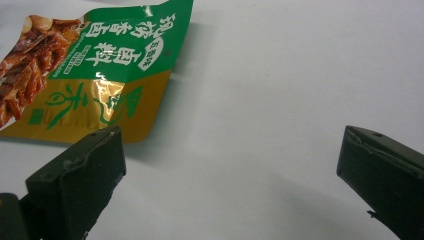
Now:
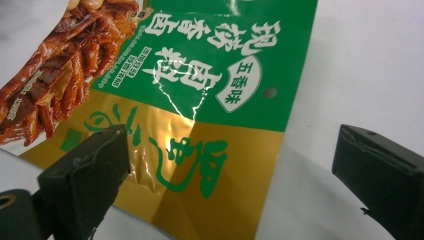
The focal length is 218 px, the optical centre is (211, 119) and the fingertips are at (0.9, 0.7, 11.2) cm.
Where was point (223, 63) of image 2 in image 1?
[142, 46]
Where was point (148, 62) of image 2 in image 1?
[89, 54]
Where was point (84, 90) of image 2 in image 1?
[42, 81]
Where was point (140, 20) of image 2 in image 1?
[81, 29]
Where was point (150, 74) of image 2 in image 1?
[91, 61]
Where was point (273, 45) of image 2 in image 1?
[171, 27]
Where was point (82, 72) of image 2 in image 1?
[39, 70]
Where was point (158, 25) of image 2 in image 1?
[95, 30]
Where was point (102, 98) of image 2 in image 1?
[57, 83]
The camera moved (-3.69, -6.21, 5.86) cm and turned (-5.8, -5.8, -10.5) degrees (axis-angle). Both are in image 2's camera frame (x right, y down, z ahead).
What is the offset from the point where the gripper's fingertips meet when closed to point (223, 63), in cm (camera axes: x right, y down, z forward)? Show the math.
Match in image 1: (142, 46)
Lens distortion: small
With the camera's turn undone = (142, 46) rotated by (5.8, 5.8, 10.5) degrees = (180, 13)
Parallax in y = 13 - 63 = -50 px
Pixels from centre = 13 - 119 = -106 px
Depth = (focal length × move down - pixels from centre × move ahead) / parallax = (218 × (-6.21) - (-106) × 5.86) / (-50) = (-1353.78 - (-621.16)) / (-50) = -732.62 / (-50) = 14.7 cm
Right of the camera = (x - centre x) × depth / focal length = (223 - 211) × 14.7 / 218 = 0.8 cm
Down from the camera = (y - centre y) × depth / focal length = (63 - 119) × 14.7 / 218 = -3.8 cm
Offset = (right, down, depth) - fingertips = (0.8, -3.8, 14.7) - (0.9, 0.7, 11.2) = (-0.1, -4.5, 3.5) cm
Between the fingers? no
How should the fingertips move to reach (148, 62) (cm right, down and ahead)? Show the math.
Match in image 1: (89, 54)
Lens distortion: small
With the camera's turn undone = (89, 54) rotated by (5.8, 5.8, 10.5) degrees = (128, 14)
Parallax in y = 14 - 62 = -48 px
Pixels from centre = 14 - 119 = -105 px
Depth = (focal length × move down - pixels from centre × move ahead) / parallax = (218 × (-6.21) - (-105) × 5.86) / (-48) = (-1353.78 - (-615.3)) / (-48) = -738.48 / (-48) = 15.4 cm
Right of the camera = (x - centre x) × depth / focal length = (148 - 211) × 15.4 / 218 = -4.5 cm
Down from the camera = (y - centre y) × depth / focal length = (62 - 119) × 15.4 / 218 = -4.0 cm
Offset = (right, down, depth) - fingertips = (-4.5, -4.0, 15.4) - (0.9, 0.7, 11.2) = (-5.4, -4.7, 4.2) cm
Between the fingers? no
